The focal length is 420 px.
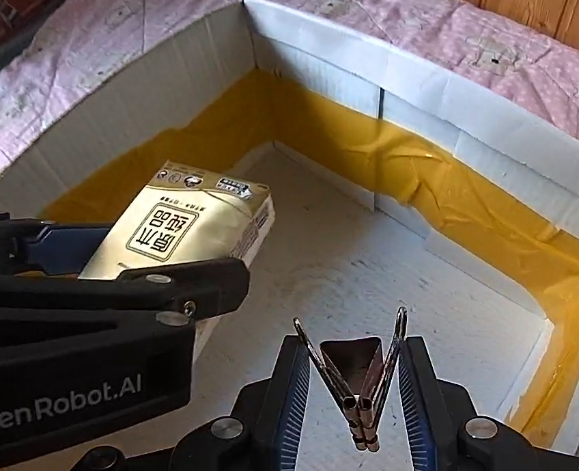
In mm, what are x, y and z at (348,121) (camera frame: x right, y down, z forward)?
(29, -59, 209)

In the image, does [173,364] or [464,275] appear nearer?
[173,364]

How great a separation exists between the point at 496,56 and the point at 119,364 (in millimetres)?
387

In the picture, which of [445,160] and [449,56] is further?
[449,56]

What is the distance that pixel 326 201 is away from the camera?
0.27 metres

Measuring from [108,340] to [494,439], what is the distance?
7.4 cm

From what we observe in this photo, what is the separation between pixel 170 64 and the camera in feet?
0.63

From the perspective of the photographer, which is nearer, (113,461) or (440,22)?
(113,461)

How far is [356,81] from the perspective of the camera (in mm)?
184

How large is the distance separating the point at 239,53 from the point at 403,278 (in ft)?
0.52

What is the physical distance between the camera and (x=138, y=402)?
72 mm

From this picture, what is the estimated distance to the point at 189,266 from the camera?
4.96 inches

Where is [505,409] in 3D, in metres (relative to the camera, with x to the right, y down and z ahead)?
(0.110, 0.092, 0.185)

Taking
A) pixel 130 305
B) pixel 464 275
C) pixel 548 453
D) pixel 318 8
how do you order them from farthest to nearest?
pixel 318 8, pixel 464 275, pixel 130 305, pixel 548 453

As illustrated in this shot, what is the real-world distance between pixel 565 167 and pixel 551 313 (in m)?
0.09

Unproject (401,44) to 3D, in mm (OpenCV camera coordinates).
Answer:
(97, -176, 348)

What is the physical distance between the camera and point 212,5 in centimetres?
42.9

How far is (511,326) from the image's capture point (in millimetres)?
207

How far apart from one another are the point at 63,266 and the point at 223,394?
4.45 inches

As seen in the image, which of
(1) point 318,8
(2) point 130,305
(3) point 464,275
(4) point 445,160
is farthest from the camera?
(1) point 318,8

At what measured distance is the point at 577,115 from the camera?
282mm

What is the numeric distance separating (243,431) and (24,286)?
2.22 inches

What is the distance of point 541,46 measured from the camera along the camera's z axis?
0.33 meters
